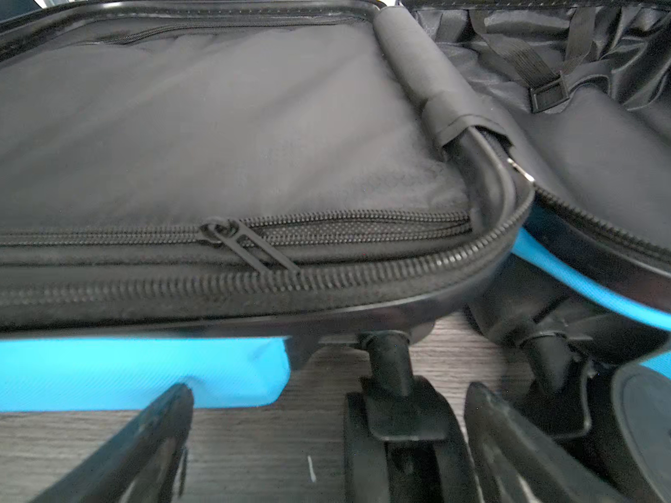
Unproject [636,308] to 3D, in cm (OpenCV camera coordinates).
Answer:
(9.6, 1.7, 9.5)

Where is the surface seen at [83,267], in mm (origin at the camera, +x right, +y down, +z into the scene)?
(-78, 5, 83)

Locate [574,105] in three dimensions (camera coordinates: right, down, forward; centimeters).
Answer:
(25.7, -14.7, 31.1)

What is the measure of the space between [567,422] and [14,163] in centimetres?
24.9

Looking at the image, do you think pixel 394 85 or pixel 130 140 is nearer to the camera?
pixel 130 140

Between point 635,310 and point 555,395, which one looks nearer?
point 635,310

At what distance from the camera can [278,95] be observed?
0.161 meters

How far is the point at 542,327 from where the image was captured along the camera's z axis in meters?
0.141

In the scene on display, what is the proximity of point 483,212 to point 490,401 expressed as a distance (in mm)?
54

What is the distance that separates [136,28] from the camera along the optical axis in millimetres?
262

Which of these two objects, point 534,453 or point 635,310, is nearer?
point 534,453

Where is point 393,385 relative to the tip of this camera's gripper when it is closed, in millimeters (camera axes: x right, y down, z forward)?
(27, -1, 13)

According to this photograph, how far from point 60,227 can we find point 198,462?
0.393 feet

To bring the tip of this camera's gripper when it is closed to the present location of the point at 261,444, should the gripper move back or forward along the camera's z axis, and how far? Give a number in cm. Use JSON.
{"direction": "forward", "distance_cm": 5.1}

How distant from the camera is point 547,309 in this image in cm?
13.4

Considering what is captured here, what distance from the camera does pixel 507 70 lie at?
326 millimetres

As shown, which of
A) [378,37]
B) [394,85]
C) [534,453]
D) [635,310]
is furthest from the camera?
[378,37]

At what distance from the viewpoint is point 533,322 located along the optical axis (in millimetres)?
142

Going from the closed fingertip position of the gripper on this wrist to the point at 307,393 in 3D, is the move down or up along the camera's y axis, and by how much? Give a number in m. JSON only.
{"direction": "down", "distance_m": 0.027}

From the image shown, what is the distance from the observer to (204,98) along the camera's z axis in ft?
0.510

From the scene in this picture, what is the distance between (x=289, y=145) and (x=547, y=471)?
129 millimetres

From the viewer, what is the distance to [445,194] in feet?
0.349

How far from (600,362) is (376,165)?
135mm

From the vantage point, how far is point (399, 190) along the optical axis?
108 millimetres

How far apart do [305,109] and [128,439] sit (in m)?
0.146

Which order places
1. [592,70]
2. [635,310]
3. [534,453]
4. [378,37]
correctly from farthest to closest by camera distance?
[592,70] > [378,37] > [635,310] > [534,453]

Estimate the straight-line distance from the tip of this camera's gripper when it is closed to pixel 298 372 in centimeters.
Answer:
7.7
